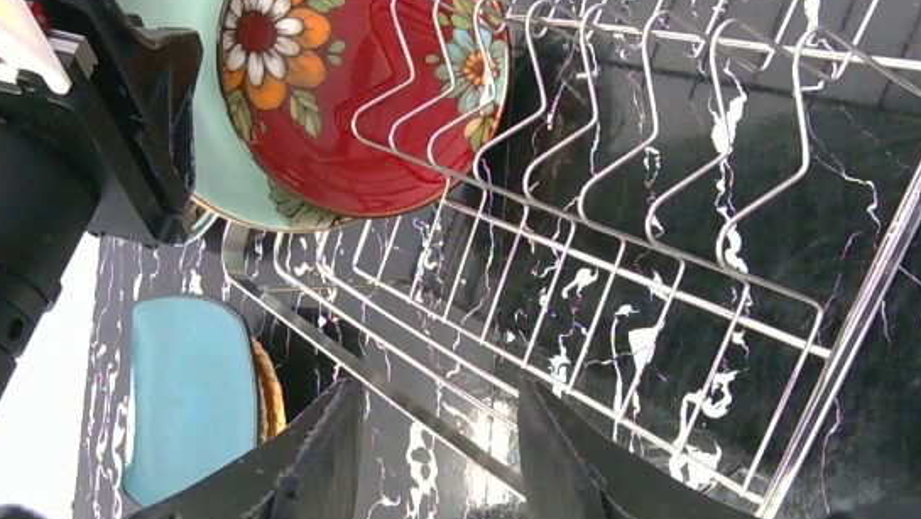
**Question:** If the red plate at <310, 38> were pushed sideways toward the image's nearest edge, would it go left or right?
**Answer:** left

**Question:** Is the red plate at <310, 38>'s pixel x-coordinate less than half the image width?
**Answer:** yes

